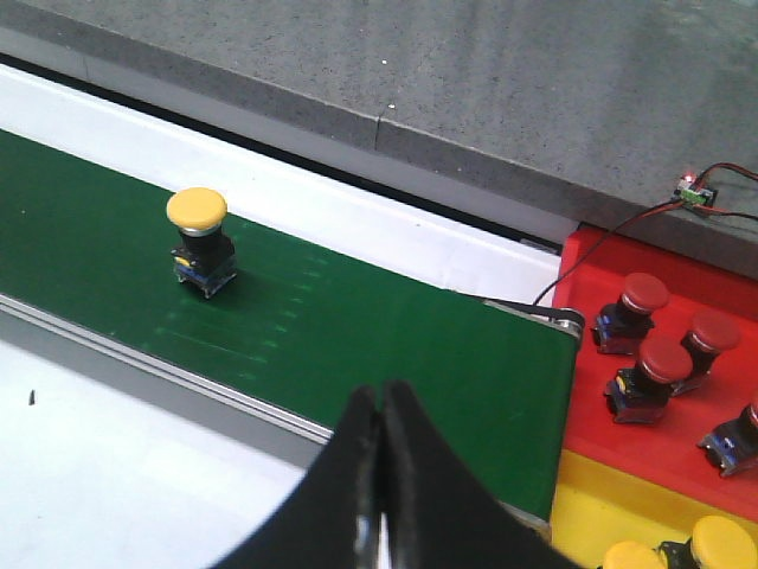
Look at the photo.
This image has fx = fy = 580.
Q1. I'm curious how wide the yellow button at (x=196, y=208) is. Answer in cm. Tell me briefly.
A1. The yellow button at (x=196, y=208): about 3.7 centimeters.

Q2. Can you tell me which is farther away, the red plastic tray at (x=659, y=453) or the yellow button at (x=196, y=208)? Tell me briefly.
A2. Probably the red plastic tray.

